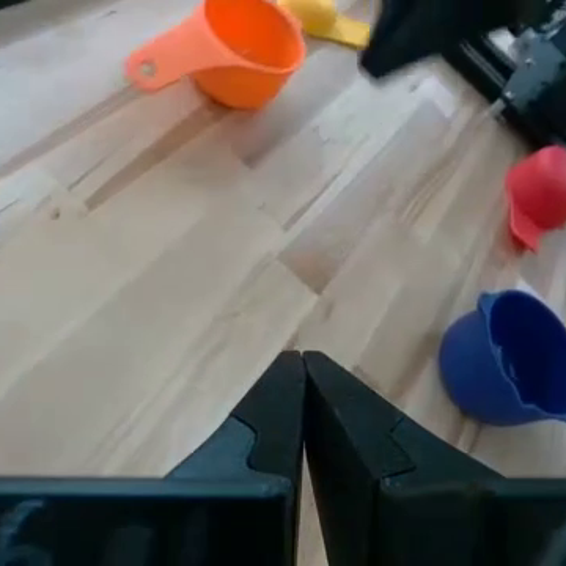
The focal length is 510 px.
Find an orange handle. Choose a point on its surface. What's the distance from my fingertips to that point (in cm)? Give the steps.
Where the fingertips would meet: pixel (306, 376), depth: about 11.0 cm
Orange handle: pixel (184, 52), depth: about 31.6 cm
Forward = object depth - fingertip depth = 31.6 - 11.0 = 20.6 cm
Right of the fingertips: about -5.7 cm
Down from the fingertips: about -16.5 cm
Straight-line distance = sqrt(forward^2 + right^2 + down^2) = sqrt(20.6^2 + (-5.7)^2 + (-16.5)^2) = 27.0 cm
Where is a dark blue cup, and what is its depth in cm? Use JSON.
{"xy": [527, 374], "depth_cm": 36.0}
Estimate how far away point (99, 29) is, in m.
0.353
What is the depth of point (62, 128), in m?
0.304
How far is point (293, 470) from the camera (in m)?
0.060
